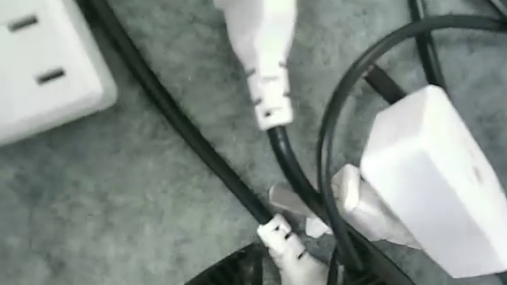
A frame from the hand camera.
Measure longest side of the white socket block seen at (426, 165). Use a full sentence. The object referred to as the white socket block seen at (426, 165) is roughly 5.5 centimeters long.
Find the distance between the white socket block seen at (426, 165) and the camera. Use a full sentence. From the viewpoint of this photo, the white socket block seen at (426, 165) is 9.6 centimeters away.
